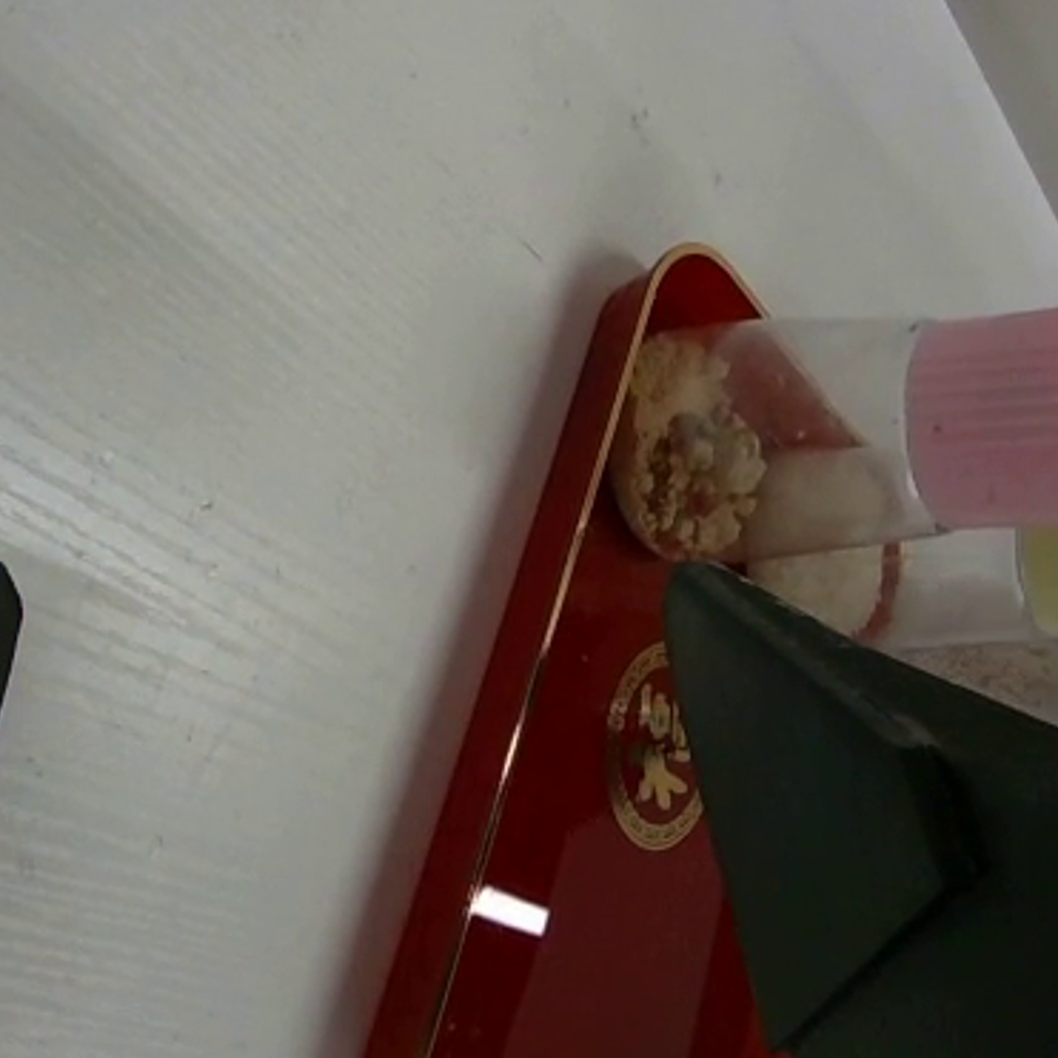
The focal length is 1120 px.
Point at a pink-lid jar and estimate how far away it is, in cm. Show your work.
Position in the image: (774, 434)
Edge pixels: (863, 319), (877, 544)
Size in the image = sqrt((877 - 863)^2 + (544 - 319)^2) = 225 px
Physical size: about 5.3 cm
Distance from the camera = focal length * physical size / size in the image = 1120 * 5.3 / 225 = 26.4 cm
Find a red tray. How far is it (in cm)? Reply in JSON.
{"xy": [566, 990], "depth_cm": 27.1}
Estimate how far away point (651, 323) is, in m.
0.301
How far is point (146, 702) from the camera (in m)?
0.196
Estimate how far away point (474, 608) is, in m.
0.256
